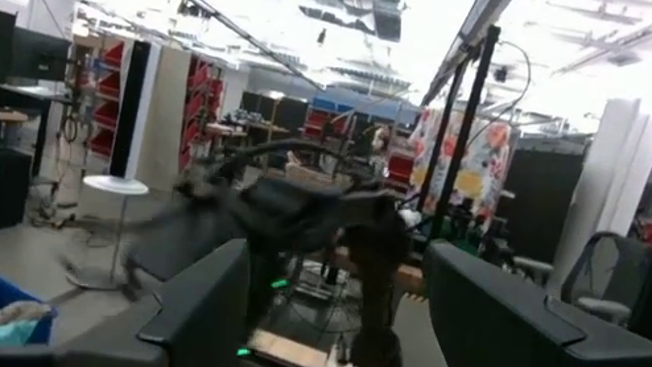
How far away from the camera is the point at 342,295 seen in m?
3.10

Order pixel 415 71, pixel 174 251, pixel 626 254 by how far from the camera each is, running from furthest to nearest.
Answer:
pixel 415 71, pixel 626 254, pixel 174 251

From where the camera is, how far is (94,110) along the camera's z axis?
4957 millimetres

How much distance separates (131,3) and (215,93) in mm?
1505

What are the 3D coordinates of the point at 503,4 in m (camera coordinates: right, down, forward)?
(1.130, -1.142, 2.788)

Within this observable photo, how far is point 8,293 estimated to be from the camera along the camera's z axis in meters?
2.05

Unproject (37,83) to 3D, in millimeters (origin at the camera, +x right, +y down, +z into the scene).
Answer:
(-2760, -955, 3915)

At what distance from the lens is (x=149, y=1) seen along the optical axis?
17.219 ft

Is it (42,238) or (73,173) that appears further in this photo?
(73,173)

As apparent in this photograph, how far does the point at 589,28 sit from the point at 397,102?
2.03m

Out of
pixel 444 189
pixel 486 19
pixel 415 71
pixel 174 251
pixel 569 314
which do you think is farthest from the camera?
pixel 415 71

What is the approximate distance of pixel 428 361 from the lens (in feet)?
9.82

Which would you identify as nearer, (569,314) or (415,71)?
(569,314)

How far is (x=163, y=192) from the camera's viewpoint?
4839 mm

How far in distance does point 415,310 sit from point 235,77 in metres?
3.69

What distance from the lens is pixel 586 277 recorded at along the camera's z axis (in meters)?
2.71

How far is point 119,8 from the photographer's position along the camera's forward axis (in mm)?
5175

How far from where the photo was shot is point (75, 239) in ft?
11.15

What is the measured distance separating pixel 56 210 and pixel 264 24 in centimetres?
325.8

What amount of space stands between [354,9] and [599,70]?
2.77m

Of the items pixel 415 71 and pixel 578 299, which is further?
pixel 415 71

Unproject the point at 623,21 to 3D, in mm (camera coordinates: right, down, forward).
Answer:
(2753, -1499, 4096)

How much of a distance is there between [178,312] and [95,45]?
578.2cm
